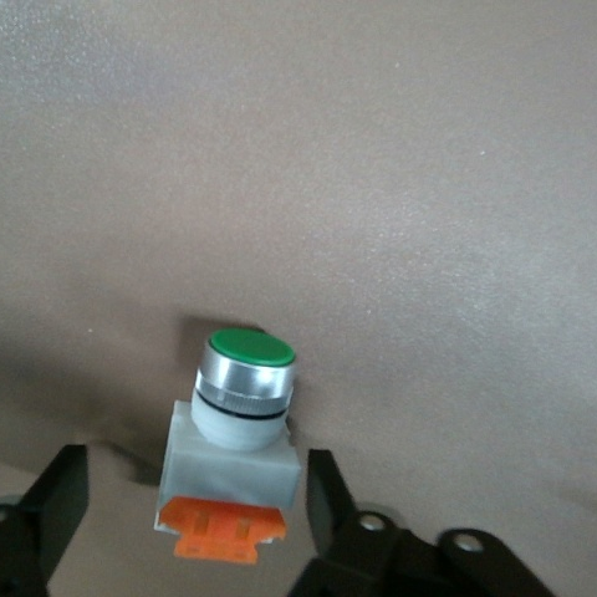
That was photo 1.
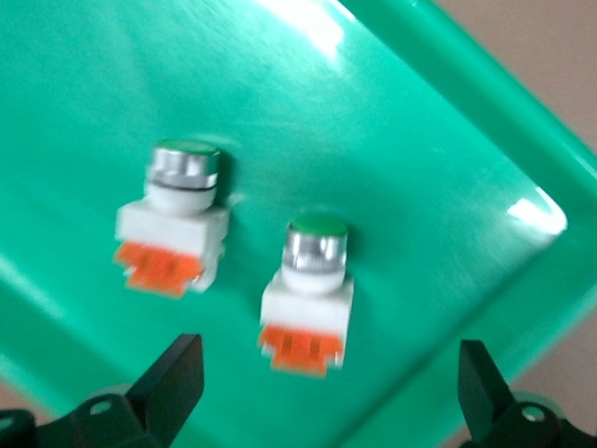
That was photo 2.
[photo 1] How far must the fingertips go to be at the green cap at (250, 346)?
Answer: 0.060 m
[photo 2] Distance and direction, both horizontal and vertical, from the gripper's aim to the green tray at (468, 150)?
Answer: Right by 0.059 m / up by 0.081 m
